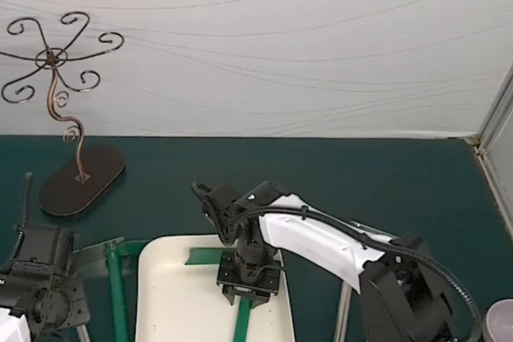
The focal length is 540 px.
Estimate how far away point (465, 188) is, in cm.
117.3
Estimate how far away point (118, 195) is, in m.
1.15
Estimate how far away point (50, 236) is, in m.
0.66
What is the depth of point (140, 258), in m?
0.95
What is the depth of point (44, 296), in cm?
59.0
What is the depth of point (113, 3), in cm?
100.5
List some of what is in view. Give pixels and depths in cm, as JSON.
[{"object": "bronze scroll jewelry stand", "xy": [76, 182], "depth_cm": 114.1}]
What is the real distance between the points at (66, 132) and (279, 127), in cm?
47.9
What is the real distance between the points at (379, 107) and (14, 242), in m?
0.87
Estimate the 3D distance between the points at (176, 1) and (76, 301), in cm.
57.7
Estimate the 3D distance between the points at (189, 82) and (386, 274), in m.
0.70
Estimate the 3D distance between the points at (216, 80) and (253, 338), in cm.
55.1
